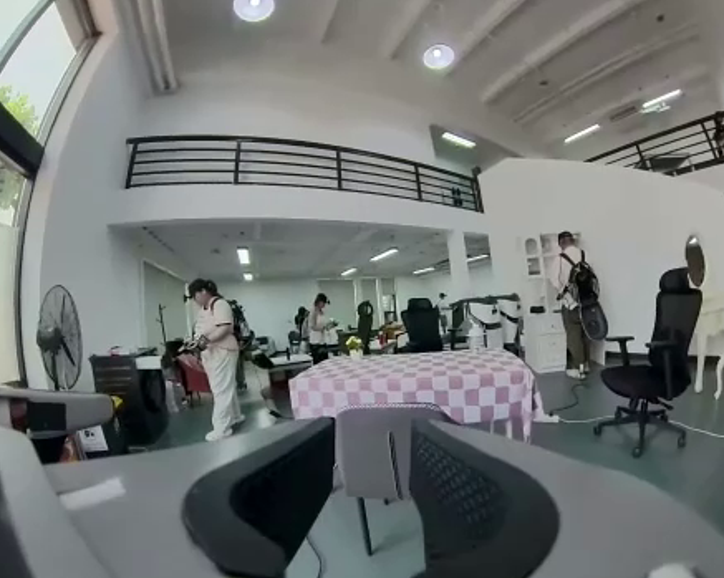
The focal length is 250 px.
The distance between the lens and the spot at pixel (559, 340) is 278 centimeters.
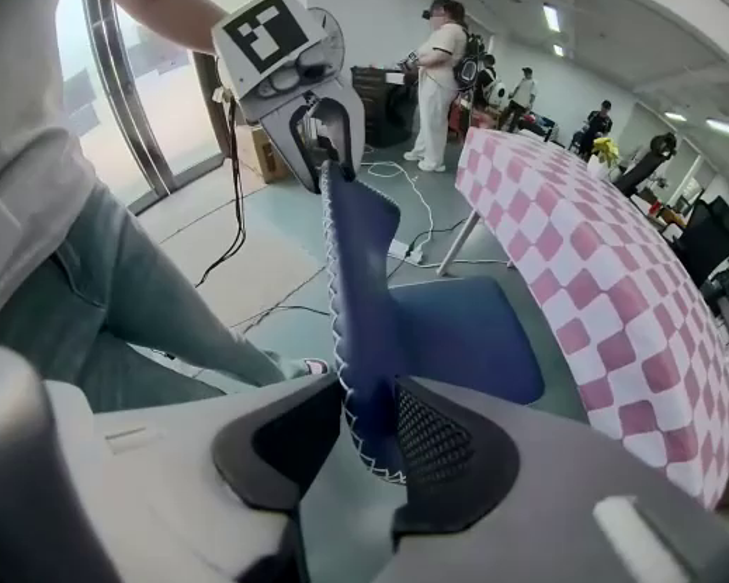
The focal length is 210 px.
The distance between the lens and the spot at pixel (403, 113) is 194 centimeters.
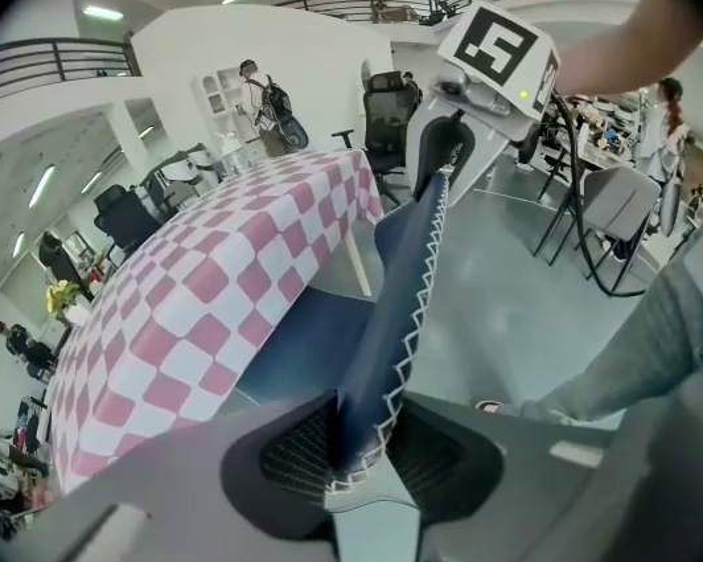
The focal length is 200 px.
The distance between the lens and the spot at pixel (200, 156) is 247 centimeters.
